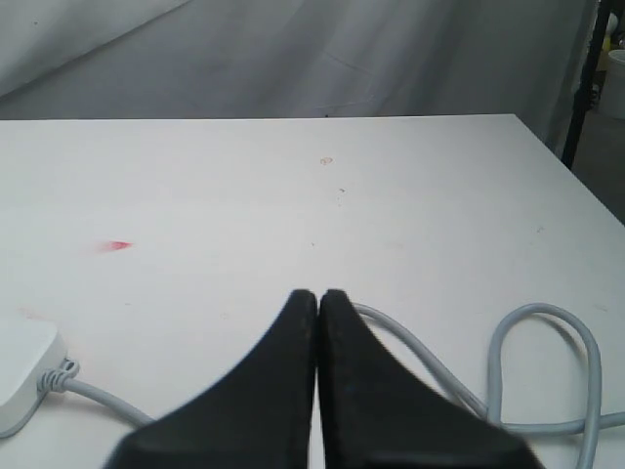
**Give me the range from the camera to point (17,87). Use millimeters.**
893 millimeters

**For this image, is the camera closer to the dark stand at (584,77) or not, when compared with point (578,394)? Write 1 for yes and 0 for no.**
0

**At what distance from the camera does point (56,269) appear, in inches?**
16.0 inches

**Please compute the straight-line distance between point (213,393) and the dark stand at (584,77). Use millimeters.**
1063 millimeters

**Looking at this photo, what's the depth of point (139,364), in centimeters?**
32.5 centimeters

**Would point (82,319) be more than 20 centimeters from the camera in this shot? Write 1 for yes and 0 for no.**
1

